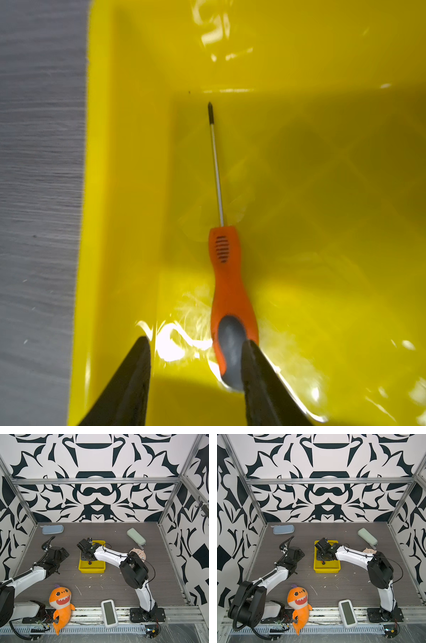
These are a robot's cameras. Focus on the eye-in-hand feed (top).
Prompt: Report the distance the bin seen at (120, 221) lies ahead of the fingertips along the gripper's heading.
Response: 1.1 in

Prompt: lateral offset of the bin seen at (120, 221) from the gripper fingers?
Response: 1.3 in to the left

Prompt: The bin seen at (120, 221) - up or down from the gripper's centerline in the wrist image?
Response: up

